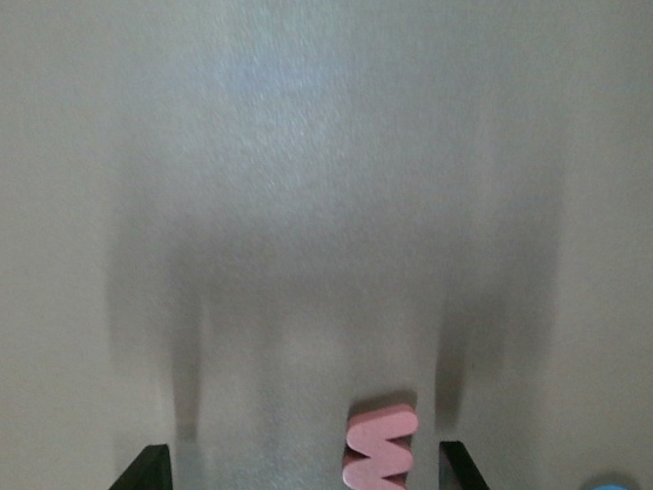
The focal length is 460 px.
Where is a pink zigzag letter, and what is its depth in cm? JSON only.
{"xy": [374, 475], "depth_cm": 16.2}
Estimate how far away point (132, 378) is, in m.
0.164
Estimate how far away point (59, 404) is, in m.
0.165
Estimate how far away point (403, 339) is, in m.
0.162
